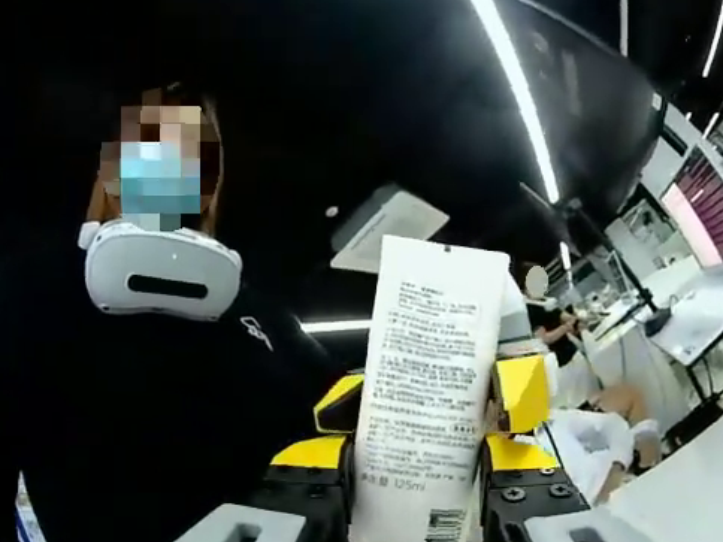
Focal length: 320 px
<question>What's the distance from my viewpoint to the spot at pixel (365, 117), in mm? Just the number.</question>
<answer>2062</answer>
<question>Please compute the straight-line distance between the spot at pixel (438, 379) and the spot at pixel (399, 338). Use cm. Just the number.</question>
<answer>2.0</answer>
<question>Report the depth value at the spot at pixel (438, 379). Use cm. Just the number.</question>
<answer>10.2</answer>
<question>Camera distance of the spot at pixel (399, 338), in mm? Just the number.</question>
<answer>107</answer>
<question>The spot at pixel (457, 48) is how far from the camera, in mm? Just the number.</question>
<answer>1730</answer>
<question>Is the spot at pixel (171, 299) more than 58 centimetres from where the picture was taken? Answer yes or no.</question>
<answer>no</answer>
